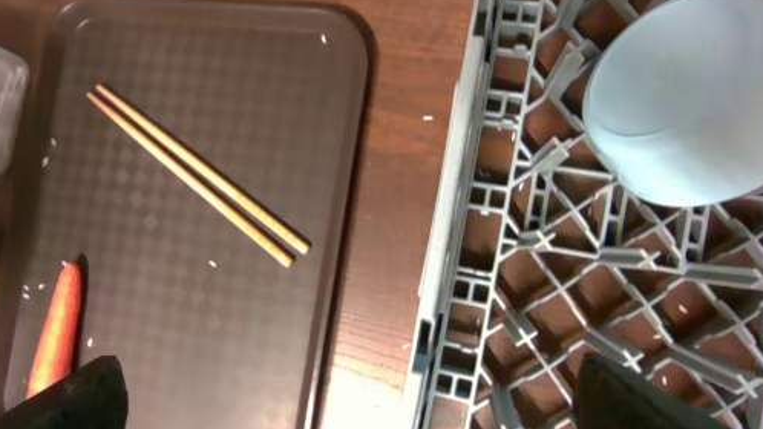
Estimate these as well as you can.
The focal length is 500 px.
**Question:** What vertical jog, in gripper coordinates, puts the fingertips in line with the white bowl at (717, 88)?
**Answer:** It's 2.7 centimetres up.

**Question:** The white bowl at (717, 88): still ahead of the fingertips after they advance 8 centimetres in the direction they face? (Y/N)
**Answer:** Y

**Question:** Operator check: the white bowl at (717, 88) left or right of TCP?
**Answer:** The white bowl at (717, 88)? right.

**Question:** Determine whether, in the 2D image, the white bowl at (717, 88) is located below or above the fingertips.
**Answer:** In the 2D image, the white bowl at (717, 88) is above the fingertips.

